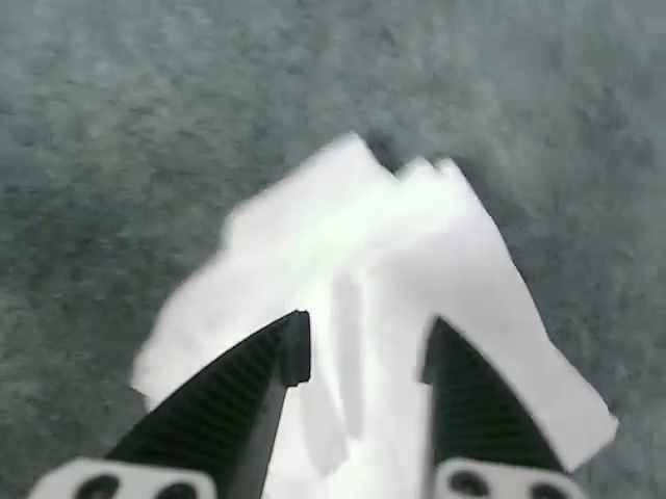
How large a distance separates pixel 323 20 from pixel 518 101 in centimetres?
8.1

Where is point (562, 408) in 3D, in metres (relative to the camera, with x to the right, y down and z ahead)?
(0.098, 0.071, 0.210)

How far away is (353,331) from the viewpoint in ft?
0.65

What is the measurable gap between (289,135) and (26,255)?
114 millimetres

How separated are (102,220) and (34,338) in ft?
0.19

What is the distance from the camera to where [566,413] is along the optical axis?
21.1 cm

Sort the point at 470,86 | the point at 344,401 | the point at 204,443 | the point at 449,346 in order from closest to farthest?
the point at 204,443 < the point at 449,346 < the point at 470,86 < the point at 344,401

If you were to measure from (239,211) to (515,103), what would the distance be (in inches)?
4.56

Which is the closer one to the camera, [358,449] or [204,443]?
[204,443]

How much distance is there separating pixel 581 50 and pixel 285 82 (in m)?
0.11

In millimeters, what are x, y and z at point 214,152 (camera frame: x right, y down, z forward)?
(-49, -38, 180)

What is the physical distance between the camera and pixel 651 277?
20.2cm

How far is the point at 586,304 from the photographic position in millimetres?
203

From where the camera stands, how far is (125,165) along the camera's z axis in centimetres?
18.0

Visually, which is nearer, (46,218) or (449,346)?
(449,346)

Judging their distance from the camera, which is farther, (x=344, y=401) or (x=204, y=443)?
(x=344, y=401)

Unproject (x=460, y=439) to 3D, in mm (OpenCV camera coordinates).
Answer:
(21, 34, 85)

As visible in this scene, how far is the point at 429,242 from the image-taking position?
0.627 feet

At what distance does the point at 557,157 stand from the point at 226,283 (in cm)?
14.3

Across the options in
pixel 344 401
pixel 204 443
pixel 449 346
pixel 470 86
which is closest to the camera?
pixel 204 443

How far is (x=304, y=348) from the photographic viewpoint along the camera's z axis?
0.413ft

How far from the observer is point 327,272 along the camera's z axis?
192 millimetres

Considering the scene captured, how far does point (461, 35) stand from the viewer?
17.7 cm
